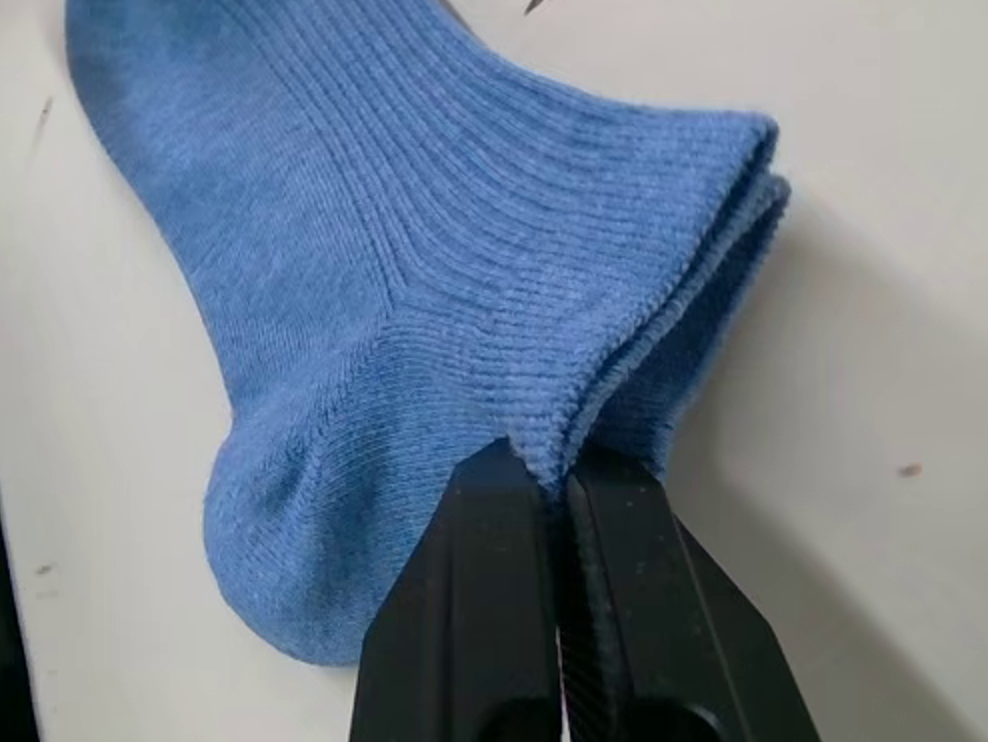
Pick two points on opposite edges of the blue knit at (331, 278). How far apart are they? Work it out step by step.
Actual span ≈ 9.8 cm
Opposite edges: (204, 526), (461, 28)
Apparent span = √((461 − 204)² + (526 − 28)²) = 560 px
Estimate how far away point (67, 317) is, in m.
0.19
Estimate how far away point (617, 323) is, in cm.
9.1
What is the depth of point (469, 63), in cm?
13.5
